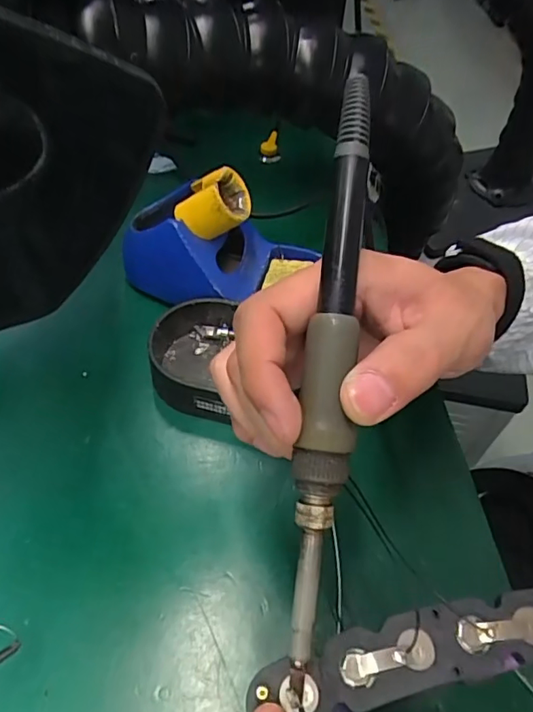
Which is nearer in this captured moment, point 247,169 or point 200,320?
point 200,320

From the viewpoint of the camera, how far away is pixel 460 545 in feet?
0.939

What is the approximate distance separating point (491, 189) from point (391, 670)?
940 millimetres

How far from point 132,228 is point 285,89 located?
0.498ft

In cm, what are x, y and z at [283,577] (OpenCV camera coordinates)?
(0.9, 11.4, 27.0)

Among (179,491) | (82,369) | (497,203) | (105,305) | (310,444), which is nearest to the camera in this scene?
(310,444)

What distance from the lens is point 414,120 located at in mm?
408

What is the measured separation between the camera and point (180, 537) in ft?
0.926

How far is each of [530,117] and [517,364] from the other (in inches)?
25.35

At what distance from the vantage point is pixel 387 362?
0.168 metres

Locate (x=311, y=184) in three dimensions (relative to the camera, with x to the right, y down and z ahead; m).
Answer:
(0.043, -0.165, 0.503)

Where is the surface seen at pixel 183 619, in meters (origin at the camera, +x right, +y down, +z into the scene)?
(-0.041, 0.128, 0.254)

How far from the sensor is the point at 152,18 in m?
0.334

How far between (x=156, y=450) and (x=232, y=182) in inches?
7.04

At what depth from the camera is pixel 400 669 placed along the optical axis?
17.9 centimetres

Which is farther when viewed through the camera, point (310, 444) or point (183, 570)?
point (183, 570)

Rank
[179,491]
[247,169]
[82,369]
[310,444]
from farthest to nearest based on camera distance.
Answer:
[247,169], [82,369], [179,491], [310,444]

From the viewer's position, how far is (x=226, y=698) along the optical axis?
23.5 centimetres

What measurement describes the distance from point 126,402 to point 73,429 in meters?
0.035

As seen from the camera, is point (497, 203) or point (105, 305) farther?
point (497, 203)

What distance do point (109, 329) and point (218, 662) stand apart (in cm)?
22.2

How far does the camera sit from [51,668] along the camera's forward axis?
0.241 metres

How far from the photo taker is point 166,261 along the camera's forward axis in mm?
351
